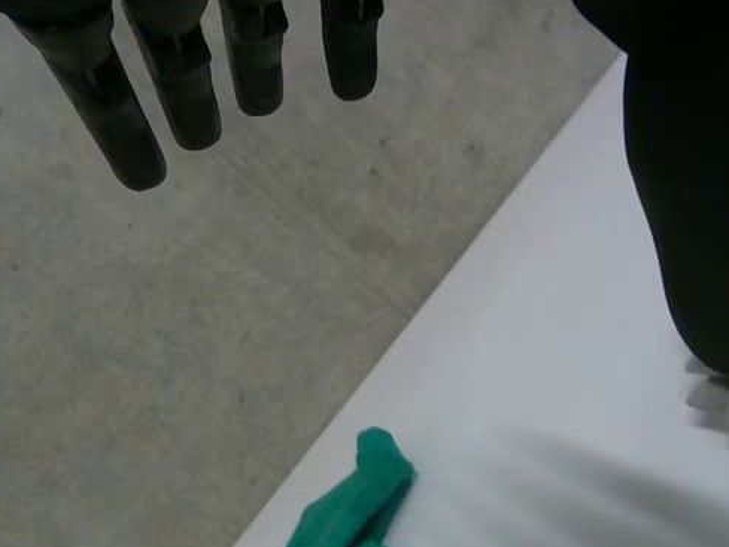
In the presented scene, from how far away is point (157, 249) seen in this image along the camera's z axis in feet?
2.14

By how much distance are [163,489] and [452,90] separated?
592mm

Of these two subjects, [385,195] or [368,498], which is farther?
[385,195]

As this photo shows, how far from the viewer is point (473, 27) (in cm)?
76.6

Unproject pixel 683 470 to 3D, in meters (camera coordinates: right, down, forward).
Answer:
(0.136, 0.084, 0.242)

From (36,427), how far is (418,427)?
1.361ft

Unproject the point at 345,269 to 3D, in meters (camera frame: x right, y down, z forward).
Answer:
(-0.023, -0.005, 0.708)

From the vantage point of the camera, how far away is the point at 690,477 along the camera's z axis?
237 mm

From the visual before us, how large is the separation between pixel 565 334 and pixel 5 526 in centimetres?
59.7

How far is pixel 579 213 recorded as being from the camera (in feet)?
1.74

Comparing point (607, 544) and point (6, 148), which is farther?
point (6, 148)

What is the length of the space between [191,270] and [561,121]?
517 mm

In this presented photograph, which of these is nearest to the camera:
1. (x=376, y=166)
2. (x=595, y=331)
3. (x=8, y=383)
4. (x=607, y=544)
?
(x=607, y=544)

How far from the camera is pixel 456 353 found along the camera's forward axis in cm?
52.3

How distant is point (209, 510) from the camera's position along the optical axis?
0.65 meters

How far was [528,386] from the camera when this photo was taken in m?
0.39

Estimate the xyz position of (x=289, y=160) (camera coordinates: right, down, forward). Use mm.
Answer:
(-87, -132, 696)

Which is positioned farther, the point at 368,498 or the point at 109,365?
the point at 109,365

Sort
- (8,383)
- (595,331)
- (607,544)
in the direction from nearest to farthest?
(607,544)
(595,331)
(8,383)

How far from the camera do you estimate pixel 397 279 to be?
724mm

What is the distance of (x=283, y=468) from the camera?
2.221 feet

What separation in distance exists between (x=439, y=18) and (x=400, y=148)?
6.87 inches

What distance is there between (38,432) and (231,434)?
0.20m
